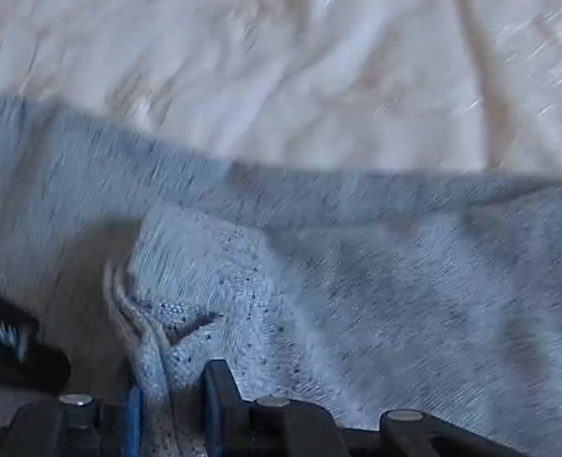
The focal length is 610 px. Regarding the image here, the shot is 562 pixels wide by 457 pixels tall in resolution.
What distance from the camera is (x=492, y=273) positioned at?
0.225 metres

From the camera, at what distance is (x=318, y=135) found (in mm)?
295

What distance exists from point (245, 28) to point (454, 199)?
0.172 metres

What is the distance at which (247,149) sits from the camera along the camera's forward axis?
29.6 cm

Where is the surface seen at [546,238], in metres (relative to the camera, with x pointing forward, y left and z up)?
(0.223, -0.105, -0.004)

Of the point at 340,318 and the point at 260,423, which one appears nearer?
the point at 260,423

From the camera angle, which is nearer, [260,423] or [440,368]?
[260,423]

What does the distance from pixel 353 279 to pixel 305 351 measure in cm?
3.5

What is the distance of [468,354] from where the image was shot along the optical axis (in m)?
0.213

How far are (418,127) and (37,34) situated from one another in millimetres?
268

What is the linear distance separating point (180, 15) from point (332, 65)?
0.112m

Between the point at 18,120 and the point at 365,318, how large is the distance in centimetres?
21.6

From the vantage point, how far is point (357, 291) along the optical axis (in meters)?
0.232

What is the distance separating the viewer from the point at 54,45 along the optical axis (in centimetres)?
37.3

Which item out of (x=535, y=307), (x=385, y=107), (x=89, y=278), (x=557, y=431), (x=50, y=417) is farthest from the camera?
(x=385, y=107)

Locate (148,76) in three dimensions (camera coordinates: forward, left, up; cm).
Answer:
(33.9, 7.5, 8.9)

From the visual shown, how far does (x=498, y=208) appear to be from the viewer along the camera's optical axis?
237mm

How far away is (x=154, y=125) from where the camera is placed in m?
0.315

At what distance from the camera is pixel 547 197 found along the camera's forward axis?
22.9cm

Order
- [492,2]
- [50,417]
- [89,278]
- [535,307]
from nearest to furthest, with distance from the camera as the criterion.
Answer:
[50,417], [535,307], [89,278], [492,2]

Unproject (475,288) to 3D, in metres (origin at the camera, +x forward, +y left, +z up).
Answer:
(0.224, -0.075, -0.023)

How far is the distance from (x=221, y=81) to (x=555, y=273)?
0.663ft
